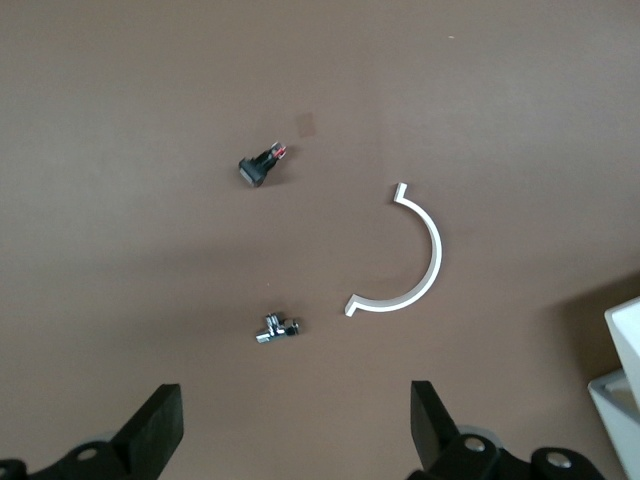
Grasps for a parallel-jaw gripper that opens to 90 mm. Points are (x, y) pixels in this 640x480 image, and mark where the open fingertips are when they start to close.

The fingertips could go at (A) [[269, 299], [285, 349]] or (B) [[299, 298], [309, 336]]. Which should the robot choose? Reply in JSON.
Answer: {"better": "A", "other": "misses"}

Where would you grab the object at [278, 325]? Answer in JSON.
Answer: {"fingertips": [[270, 306], [282, 343]]}

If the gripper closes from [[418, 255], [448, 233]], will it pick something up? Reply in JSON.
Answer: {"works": true}

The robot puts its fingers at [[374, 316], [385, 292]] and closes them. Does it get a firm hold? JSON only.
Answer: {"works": true}

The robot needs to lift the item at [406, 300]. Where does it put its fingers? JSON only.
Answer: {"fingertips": [[420, 268], [440, 276]]}

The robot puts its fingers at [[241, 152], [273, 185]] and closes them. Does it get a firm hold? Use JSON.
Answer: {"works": true}

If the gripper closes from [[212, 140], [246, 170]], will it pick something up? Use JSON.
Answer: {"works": false, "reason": "finger_hits_object"}

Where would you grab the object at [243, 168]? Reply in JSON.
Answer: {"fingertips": [[233, 150], [282, 183]]}

